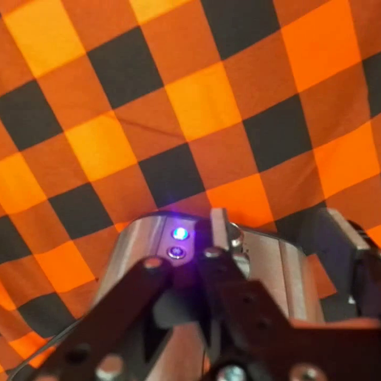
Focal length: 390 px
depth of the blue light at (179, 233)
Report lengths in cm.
Somewhere near 27.2 centimeters.
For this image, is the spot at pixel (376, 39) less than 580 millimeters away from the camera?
Yep
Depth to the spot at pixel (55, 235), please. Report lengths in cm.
About 33.3 centimeters.
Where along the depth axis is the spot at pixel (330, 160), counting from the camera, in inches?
10.9 inches, roughly.
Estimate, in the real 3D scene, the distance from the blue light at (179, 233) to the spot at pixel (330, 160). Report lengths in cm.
Around 12.0 centimeters.
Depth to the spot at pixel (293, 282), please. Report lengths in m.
Around 0.243 meters.
